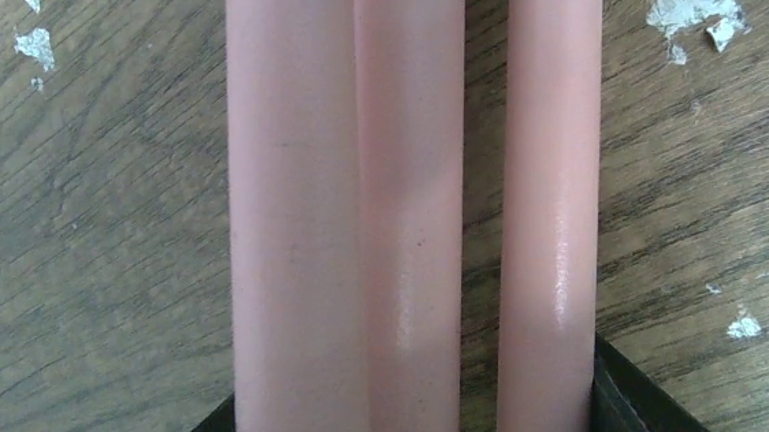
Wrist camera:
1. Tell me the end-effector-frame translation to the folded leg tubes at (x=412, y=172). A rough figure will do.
0 cm left, 4 cm up, 0 cm back.
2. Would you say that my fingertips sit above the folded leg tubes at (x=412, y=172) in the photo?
No.
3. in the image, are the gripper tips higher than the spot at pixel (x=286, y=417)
Yes.
